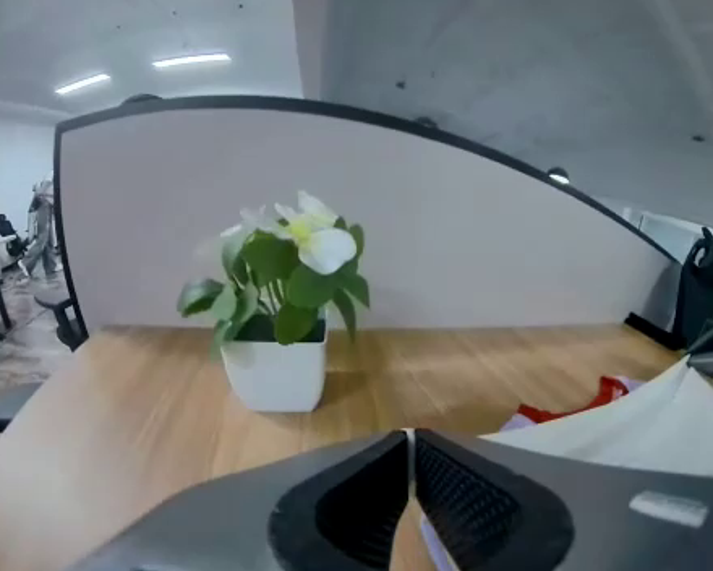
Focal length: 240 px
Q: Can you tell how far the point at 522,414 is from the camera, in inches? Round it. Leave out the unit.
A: 6
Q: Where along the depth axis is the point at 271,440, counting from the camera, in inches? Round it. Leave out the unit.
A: 6
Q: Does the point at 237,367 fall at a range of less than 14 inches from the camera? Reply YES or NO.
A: YES.
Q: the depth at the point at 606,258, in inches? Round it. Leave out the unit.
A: 13
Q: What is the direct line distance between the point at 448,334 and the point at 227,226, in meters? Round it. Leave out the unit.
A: 0.29
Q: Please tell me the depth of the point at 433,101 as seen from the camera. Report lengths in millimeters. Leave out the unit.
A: 3977
